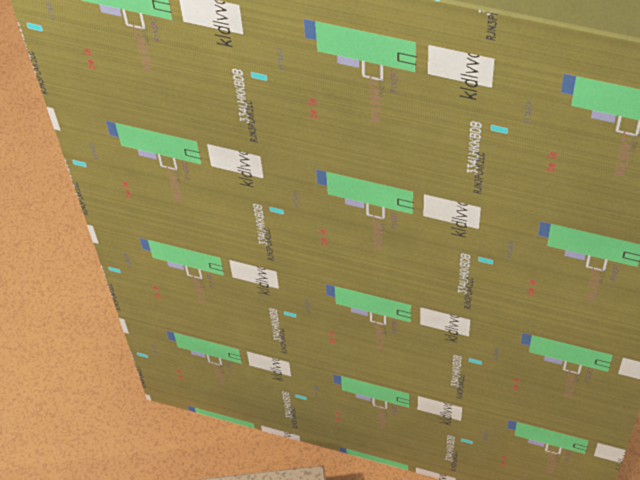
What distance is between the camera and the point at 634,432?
0.605 metres

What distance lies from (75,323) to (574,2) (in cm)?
36.0

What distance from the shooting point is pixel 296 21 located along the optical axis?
37.0cm

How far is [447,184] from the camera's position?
0.412 m

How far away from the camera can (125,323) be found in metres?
0.562

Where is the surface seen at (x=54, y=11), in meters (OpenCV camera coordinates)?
(-0.075, -0.064, 0.400)

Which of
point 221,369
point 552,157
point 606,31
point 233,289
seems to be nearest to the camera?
point 606,31

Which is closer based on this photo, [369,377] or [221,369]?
[369,377]

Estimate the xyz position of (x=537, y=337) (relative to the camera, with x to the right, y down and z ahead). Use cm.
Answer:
(7.2, 3.2, 47.1)

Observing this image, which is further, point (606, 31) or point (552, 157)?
point (552, 157)

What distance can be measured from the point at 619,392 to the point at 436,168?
0.127 metres

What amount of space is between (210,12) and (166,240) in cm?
13.2

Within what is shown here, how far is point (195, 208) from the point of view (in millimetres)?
469

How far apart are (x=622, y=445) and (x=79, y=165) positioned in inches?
8.66

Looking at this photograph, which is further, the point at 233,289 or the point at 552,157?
the point at 233,289

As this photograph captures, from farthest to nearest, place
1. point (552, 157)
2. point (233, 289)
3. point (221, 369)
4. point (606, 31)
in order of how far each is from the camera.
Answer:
1. point (221, 369)
2. point (233, 289)
3. point (552, 157)
4. point (606, 31)

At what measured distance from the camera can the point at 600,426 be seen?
51.1 centimetres

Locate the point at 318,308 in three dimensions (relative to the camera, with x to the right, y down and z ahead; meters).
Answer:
(-0.001, 0.024, 0.501)

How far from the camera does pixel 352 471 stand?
0.601m

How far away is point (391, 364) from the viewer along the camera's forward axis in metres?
0.521

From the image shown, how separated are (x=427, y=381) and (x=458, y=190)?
12.9 cm

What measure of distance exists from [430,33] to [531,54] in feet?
0.085

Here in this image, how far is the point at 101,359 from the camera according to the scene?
2.083ft
